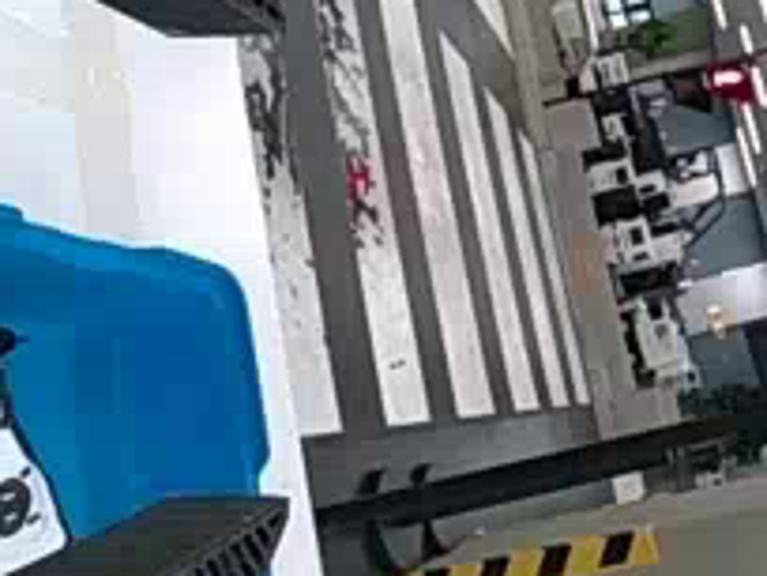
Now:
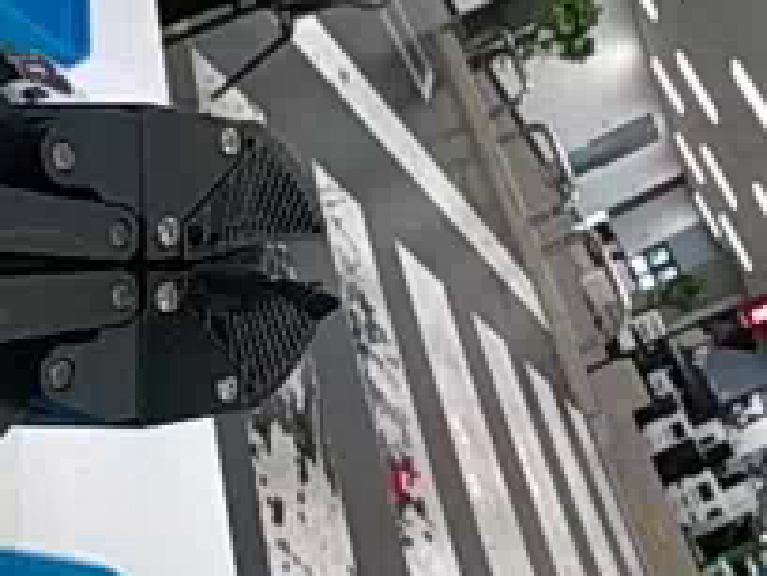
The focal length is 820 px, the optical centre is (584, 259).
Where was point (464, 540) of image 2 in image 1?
[410, 248]
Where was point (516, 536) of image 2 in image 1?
[458, 251]
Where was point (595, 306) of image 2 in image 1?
[562, 40]
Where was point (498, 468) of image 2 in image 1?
[447, 187]
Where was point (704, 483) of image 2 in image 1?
[637, 228]
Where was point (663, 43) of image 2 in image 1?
out of view
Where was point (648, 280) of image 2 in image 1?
[619, 19]
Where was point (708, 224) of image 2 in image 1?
out of view
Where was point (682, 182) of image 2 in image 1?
out of view
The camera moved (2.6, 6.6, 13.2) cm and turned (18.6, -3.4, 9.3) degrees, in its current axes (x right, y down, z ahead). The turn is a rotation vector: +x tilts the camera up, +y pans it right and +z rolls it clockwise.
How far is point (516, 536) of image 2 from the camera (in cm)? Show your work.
In image 1: (458, 251)
Lens distortion: small
Corrected for the turn = (458, 251) rotated by (-18.6, 3.4, -9.3) degrees = (525, 542)
Disparity in x = 525 - 516 = 9 px, too small to triangulate
Depth ≈ 361.6 cm
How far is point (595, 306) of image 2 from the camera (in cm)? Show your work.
In image 1: (562, 40)
Lens distortion: small
Corrected for the turn = (562, 40) rotated by (-18.6, 3.4, -9.3) degrees = (598, 313)
Disparity in y = 313 - 306 = 7 px, too small to triangulate
Depth ≈ 770.8 cm
